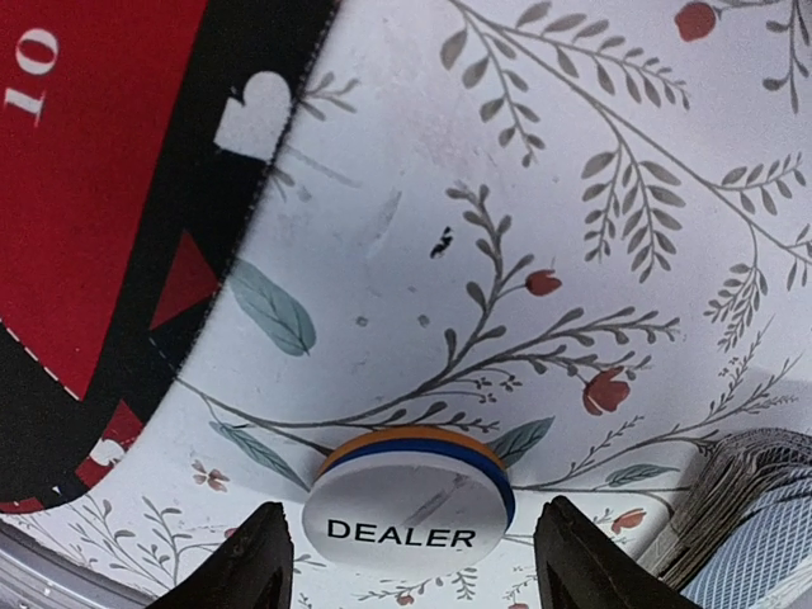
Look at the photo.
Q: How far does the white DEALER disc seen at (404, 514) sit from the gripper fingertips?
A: 0.008 m
